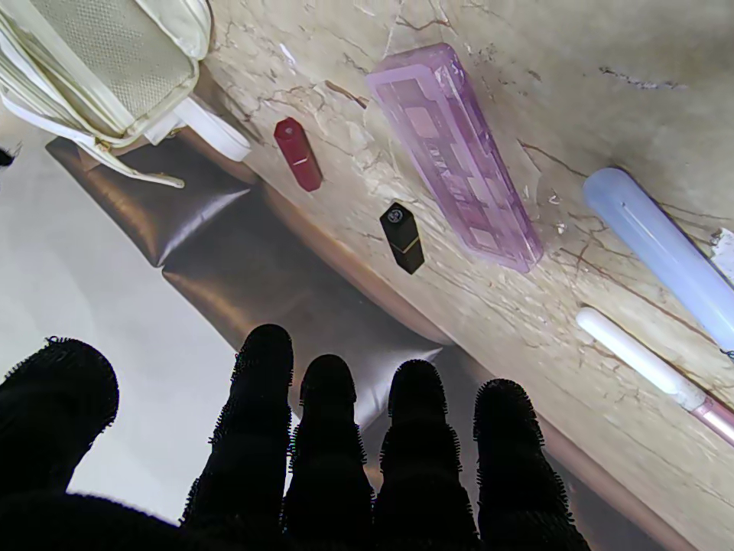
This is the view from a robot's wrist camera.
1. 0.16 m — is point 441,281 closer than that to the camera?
nope
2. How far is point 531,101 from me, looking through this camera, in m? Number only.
0.15
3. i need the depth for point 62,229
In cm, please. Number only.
65
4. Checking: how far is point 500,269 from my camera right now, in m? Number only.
0.28
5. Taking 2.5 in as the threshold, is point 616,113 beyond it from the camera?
yep
